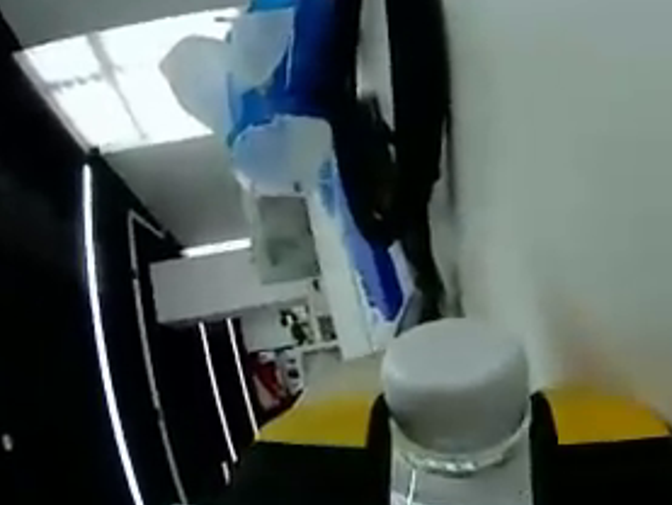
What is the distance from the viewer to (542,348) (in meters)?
0.151

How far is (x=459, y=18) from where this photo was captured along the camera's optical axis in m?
0.158

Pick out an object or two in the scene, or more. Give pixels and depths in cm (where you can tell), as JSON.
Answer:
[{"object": "coiled black cable", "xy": [408, 100]}, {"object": "blue tissue pack", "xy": [299, 112], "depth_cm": 27.2}]

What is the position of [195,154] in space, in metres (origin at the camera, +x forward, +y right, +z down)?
(4.439, -1.287, -0.814)

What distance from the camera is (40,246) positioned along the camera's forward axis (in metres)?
3.313

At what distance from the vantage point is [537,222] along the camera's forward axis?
138mm

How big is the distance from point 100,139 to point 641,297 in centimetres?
453.8

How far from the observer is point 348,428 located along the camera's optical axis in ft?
0.331

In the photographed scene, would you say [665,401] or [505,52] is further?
[505,52]

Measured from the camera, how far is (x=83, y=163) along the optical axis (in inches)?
159.05

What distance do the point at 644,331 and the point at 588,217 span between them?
0.031 meters

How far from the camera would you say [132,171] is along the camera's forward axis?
4533mm

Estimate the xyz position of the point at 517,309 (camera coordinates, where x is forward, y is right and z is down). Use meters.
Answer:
(0.165, 0.060, 0.020)

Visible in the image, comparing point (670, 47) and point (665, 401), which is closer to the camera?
point (670, 47)

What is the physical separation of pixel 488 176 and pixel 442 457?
95 mm

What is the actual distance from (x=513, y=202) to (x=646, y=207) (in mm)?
62

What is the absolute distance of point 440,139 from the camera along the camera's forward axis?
0.192 meters

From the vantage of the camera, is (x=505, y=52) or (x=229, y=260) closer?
(x=505, y=52)
